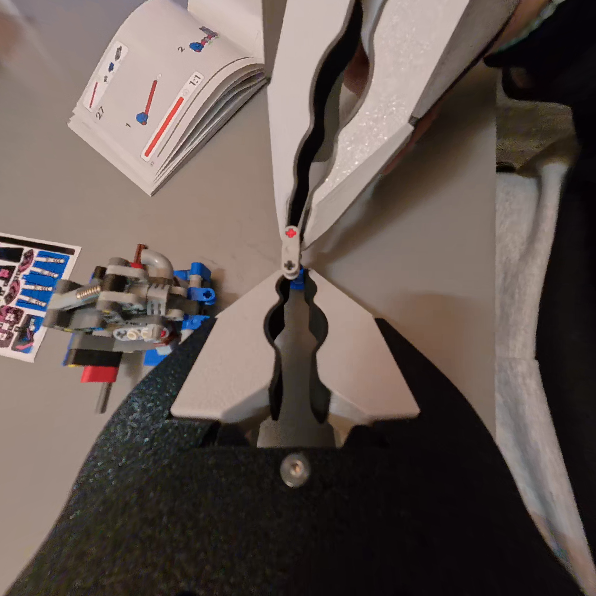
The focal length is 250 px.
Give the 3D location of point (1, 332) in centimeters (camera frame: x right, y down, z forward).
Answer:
(-19.4, 2.3, 16.4)

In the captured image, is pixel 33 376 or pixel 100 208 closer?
pixel 33 376

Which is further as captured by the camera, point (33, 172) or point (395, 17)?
point (33, 172)

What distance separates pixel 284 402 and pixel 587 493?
0.192 meters

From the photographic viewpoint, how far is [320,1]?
0.297 ft

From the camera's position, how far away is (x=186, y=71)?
176 mm

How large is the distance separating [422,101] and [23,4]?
397mm

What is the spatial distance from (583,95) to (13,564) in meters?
0.448

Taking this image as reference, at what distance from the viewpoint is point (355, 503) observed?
45mm

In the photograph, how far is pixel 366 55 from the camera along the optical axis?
0.400 ft

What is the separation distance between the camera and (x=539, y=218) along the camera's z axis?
199 millimetres

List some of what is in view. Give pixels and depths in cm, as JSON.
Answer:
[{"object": "light grey liftarm", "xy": [291, 250], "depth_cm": 11.3}, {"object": "open instruction booklet", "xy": [167, 97], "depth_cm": 17.8}, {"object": "grey table", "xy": [225, 209], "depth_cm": 17.4}]

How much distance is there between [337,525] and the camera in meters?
0.043

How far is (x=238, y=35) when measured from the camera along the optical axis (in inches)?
7.83

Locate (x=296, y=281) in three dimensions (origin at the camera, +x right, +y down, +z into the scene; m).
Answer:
(-0.001, -0.010, 0.147)

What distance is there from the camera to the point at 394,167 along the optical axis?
0.172 meters

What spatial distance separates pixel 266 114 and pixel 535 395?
0.909 feet
